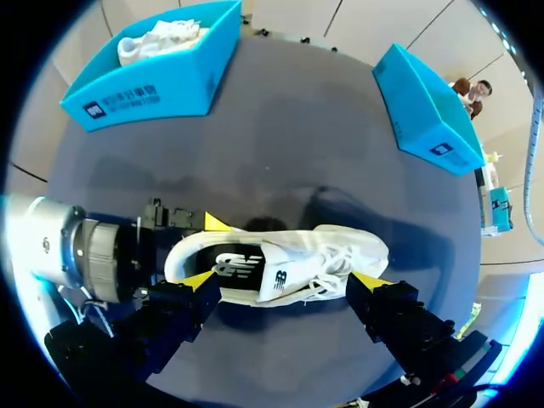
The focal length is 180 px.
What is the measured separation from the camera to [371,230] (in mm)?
290

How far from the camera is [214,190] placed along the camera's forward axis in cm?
25.0

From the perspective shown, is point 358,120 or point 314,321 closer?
point 314,321

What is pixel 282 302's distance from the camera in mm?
146

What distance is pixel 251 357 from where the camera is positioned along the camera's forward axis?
0.710 feet

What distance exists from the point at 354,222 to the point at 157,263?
0.33m

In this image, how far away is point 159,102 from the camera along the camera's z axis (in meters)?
0.21

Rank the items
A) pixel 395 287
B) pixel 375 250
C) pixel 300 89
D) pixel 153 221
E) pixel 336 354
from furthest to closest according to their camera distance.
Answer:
1. pixel 300 89
2. pixel 336 354
3. pixel 375 250
4. pixel 153 221
5. pixel 395 287

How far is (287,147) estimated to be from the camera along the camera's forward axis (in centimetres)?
28.3

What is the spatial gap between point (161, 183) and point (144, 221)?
0.383 ft

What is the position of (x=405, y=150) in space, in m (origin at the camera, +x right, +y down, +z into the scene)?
(0.287, -0.139, 0.336)

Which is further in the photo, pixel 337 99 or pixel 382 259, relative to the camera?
pixel 337 99

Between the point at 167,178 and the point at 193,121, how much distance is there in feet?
0.36

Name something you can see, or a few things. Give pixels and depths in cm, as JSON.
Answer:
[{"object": "shoe", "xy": [289, 259], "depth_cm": 14.3}]

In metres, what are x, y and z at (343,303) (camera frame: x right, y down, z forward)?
(0.100, 0.160, 0.261)

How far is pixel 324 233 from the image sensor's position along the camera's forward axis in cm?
18.7

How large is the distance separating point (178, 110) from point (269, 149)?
18.2 cm

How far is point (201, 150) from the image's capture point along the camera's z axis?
0.833ft
